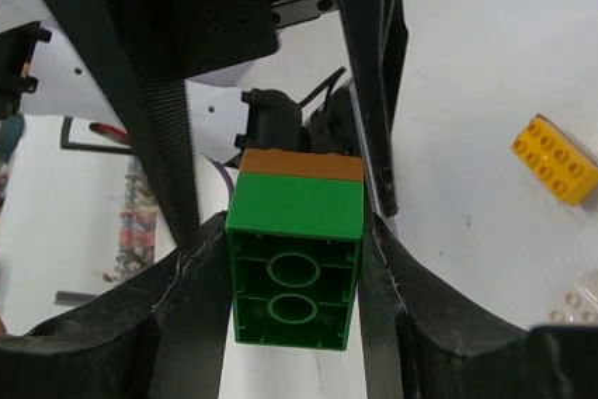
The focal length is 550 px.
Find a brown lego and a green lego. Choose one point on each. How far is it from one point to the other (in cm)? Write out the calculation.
Brown lego: at (302, 165), depth ≈ 14.2 cm
Green lego: at (294, 270), depth ≈ 14.1 cm
Difference across the image ≈ 2.7 cm
Depth difference = 14.2 - 14.1 = 0.1 cm
Total distance = √(difference across the image² + depth difference²) = √(2.7² + 0.1²) = 2.7 cm
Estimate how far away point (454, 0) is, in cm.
57.0
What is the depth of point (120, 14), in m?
0.152
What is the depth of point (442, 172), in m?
0.518
